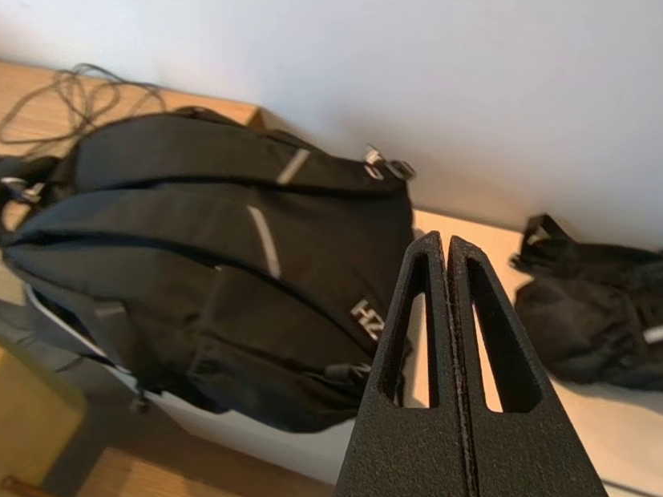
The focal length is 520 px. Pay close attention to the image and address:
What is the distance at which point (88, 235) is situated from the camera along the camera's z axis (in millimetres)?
551

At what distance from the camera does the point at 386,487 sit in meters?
0.071

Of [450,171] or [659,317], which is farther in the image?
[450,171]

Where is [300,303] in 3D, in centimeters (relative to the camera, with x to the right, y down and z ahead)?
(-2.9, 5.5, 52.2)

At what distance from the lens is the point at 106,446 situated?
1.329 meters

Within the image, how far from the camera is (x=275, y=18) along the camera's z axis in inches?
26.78

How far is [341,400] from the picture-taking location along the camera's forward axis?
0.515m

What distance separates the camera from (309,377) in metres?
0.509

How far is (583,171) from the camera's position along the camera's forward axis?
2.130ft

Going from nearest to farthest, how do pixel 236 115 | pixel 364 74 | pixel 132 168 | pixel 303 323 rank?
pixel 303 323
pixel 132 168
pixel 364 74
pixel 236 115

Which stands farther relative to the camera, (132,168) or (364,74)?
(364,74)

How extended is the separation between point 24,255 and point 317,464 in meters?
0.702

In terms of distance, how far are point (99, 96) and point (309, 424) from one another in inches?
25.69

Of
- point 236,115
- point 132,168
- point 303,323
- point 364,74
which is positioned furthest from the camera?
point 236,115

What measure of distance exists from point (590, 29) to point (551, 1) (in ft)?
0.163

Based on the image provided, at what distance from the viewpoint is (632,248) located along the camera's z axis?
655 mm

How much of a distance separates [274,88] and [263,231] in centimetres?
32.5

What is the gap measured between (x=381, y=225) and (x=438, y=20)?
241mm

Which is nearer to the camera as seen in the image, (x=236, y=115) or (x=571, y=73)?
(x=571, y=73)

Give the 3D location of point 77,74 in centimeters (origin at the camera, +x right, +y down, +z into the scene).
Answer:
(-41.6, -28.8, 93.7)

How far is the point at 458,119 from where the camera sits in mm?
676

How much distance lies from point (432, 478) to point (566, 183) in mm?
688

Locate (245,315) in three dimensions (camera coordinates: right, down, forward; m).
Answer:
(-0.081, 0.065, 0.517)
